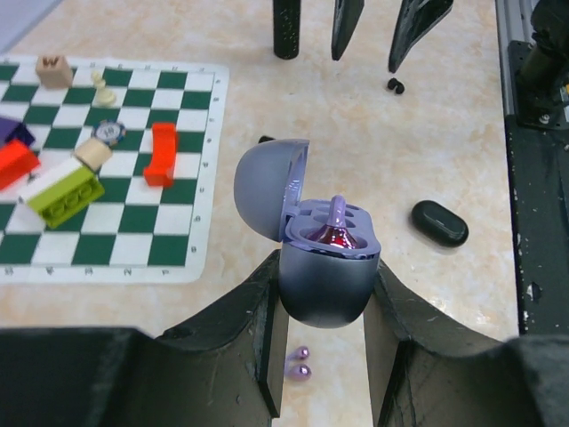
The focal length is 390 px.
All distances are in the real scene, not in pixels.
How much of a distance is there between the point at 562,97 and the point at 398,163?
0.960 feet

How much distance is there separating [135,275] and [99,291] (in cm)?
3.5

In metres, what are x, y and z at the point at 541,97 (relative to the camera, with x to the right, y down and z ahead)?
(0.375, -0.170, 0.521)

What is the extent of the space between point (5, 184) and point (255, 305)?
46.4 cm

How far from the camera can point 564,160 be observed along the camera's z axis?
1.547ft

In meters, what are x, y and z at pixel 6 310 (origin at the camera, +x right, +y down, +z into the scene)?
(-0.256, 0.090, 0.382)

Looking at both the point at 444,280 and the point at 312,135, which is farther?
the point at 312,135

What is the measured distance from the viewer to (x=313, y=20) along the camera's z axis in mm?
633

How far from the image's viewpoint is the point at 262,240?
0.419 metres

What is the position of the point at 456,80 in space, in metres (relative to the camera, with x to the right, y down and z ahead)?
(0.263, -0.203, 0.561)

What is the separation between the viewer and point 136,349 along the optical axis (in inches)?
1.39

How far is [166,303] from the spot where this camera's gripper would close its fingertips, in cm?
27.6

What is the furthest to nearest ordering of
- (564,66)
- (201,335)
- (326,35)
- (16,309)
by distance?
(326,35)
(564,66)
(16,309)
(201,335)

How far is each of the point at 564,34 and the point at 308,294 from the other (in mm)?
542

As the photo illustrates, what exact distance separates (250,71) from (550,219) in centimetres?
44.5

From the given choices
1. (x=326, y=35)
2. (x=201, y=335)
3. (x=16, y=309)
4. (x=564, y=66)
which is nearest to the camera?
(x=201, y=335)

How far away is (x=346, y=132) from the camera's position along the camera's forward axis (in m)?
0.502

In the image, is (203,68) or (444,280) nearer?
(444,280)

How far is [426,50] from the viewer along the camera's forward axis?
59.8cm

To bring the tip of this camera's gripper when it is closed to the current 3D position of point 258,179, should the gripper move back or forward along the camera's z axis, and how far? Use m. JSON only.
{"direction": "back", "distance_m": 0.047}

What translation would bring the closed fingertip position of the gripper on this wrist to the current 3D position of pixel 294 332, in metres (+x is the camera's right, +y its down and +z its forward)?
(-0.005, 0.094, 0.220)

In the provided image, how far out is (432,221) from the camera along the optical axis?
0.405m

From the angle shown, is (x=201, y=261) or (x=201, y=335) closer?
(x=201, y=335)

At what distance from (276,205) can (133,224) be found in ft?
1.193

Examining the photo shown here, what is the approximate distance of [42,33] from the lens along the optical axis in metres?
0.598

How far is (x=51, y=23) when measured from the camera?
613 mm

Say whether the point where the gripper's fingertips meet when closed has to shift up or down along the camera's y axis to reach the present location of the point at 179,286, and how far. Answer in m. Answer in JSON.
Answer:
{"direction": "down", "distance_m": 0.053}
